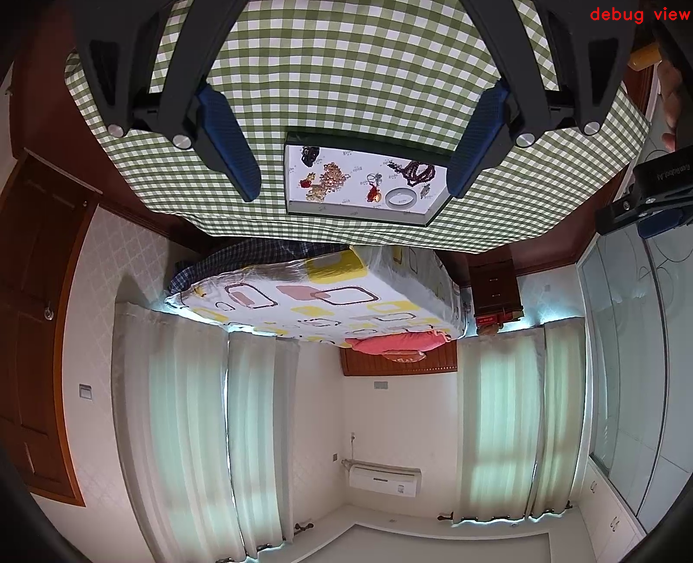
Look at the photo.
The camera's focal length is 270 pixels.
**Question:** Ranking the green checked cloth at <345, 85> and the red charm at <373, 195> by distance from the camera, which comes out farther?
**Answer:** the red charm

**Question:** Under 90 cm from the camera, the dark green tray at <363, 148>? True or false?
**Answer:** true

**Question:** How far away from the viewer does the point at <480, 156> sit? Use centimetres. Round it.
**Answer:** roughly 8 cm

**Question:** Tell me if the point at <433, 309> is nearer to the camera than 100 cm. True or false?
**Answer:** false

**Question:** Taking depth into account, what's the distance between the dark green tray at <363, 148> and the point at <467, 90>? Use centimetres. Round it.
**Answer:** roughly 19 cm

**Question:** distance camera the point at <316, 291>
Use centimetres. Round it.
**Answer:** roughly 100 cm

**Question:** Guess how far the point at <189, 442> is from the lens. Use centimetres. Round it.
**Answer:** roughly 121 cm

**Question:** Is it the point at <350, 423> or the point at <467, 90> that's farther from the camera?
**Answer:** the point at <350, 423>

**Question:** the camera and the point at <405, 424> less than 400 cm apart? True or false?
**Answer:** true

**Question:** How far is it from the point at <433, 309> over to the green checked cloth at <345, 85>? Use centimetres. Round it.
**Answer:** roughly 133 cm

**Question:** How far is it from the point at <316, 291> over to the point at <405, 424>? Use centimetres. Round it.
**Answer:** roughly 239 cm

